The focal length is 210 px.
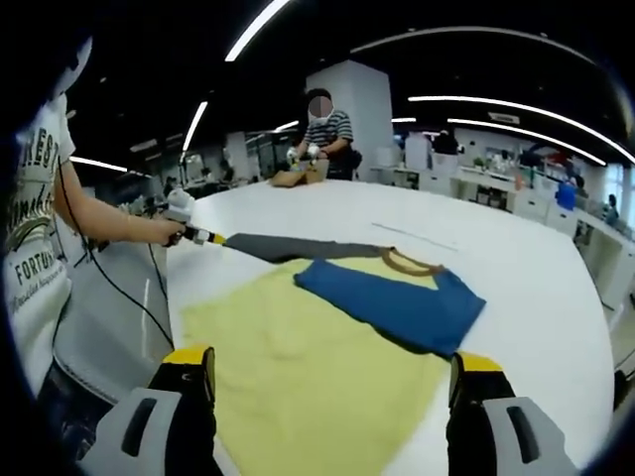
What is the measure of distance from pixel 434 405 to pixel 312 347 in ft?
0.521

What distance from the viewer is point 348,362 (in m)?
0.219

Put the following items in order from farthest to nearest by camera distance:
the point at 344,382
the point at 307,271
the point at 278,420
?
the point at 307,271, the point at 344,382, the point at 278,420

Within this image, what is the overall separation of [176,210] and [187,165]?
5.148 metres

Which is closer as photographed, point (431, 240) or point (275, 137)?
point (431, 240)

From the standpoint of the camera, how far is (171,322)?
0.275m

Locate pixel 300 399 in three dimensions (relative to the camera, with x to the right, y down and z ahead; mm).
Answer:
(-30, 147, 179)

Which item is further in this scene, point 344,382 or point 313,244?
point 313,244

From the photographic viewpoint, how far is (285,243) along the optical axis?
526 mm

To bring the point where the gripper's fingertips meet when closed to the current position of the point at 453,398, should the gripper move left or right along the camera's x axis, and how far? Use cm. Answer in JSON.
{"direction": "right", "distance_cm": 4.6}

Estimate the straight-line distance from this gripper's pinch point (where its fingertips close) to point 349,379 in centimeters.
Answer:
10.5

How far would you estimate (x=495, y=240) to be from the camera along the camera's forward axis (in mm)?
467

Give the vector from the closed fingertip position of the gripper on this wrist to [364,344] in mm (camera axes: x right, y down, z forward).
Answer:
(32, 53, 113)

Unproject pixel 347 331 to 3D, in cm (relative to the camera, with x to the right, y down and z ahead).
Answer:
(2.4, 9.9, 26.3)

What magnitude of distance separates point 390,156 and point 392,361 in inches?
107.00

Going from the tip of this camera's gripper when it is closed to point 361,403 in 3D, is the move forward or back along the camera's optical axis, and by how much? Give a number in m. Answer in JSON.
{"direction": "forward", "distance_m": 0.043}

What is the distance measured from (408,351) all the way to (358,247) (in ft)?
0.939

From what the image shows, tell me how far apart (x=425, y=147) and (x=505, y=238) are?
2.093 meters

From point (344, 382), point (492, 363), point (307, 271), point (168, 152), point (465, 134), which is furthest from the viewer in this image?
point (465, 134)

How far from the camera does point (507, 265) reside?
1.166 feet

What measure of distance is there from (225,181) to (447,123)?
6.166 metres

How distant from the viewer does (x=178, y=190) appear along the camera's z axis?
1.223ft

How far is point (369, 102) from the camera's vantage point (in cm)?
257.1

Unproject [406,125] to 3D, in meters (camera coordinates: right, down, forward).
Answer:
(2.150, -3.647, 4.773)

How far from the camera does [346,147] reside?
1547 millimetres

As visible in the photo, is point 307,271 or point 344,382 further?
point 307,271

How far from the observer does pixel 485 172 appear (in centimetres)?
370.6
